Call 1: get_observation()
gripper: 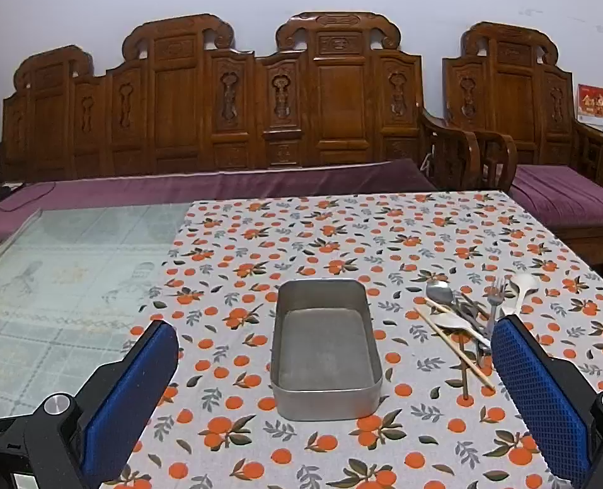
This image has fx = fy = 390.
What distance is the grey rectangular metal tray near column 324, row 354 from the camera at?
50.0 cm
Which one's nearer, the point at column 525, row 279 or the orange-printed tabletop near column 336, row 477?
The orange-printed tabletop near column 336, row 477
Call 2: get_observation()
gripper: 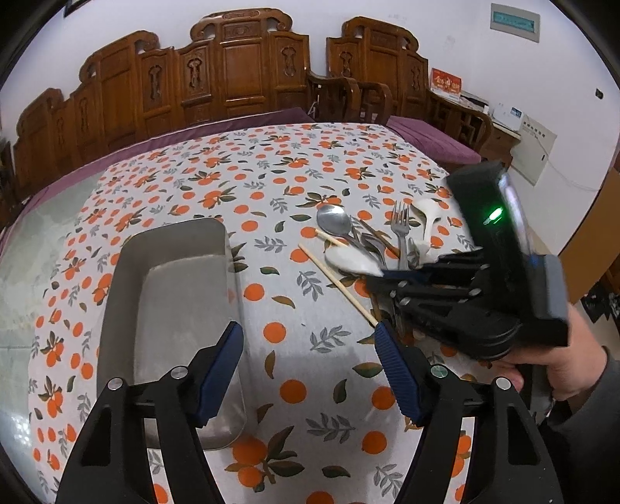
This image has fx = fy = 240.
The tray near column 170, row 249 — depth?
24.0 cm
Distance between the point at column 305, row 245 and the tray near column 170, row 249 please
16.0 cm
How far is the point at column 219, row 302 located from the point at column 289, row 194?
20.1 cm
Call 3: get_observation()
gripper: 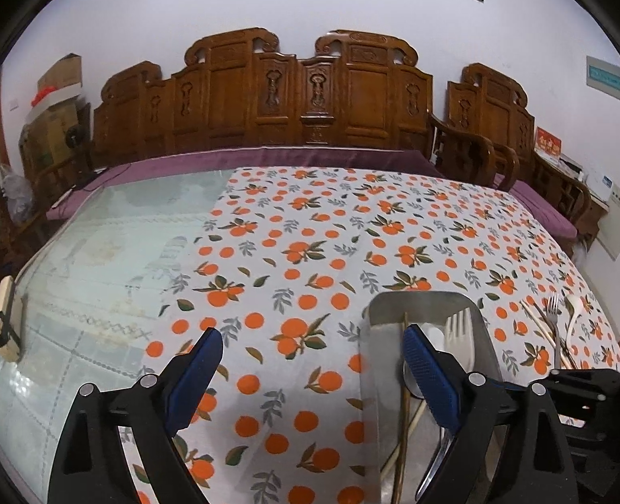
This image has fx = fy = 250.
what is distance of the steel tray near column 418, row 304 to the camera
23.6 cm
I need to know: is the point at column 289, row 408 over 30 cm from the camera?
Nope
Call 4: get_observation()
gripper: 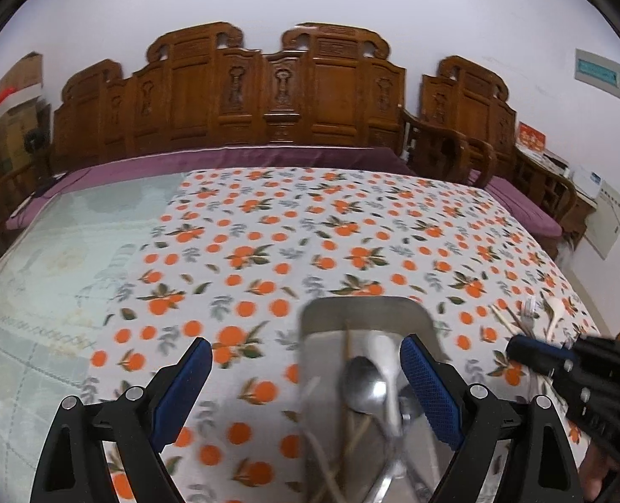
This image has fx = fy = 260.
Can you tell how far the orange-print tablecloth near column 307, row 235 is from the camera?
39.1 cm
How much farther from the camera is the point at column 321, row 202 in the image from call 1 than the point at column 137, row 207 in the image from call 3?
48.0 cm
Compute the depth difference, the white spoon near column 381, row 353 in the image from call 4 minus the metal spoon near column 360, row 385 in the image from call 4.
3.8 cm
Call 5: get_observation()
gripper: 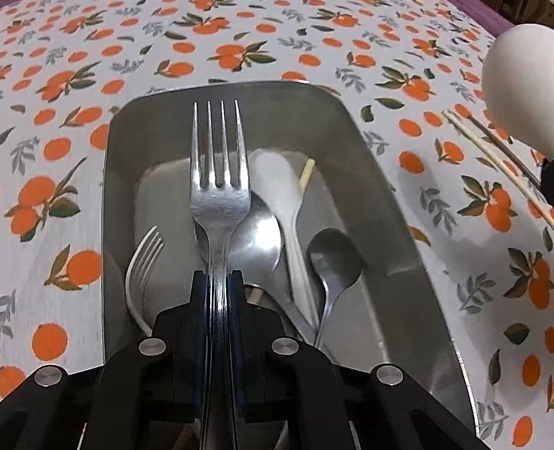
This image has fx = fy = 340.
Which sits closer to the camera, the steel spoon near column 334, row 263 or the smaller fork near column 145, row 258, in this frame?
The smaller fork
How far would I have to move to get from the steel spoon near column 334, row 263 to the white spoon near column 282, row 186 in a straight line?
5.3 cm
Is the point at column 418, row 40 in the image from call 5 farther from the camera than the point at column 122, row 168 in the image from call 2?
Nope
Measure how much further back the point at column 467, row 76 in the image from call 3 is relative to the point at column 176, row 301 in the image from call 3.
63.1 cm
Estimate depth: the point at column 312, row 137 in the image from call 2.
51.9 cm
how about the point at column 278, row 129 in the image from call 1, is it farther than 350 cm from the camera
Nope
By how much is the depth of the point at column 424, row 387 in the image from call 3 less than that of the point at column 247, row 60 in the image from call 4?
88.4 cm
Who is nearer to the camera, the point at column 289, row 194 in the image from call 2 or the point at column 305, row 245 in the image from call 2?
The point at column 305, row 245 in the image from call 2
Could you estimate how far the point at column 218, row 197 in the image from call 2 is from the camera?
33.9 cm
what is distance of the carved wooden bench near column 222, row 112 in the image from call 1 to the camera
154.0 cm
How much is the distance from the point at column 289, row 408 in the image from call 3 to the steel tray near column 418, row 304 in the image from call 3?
16.4 cm
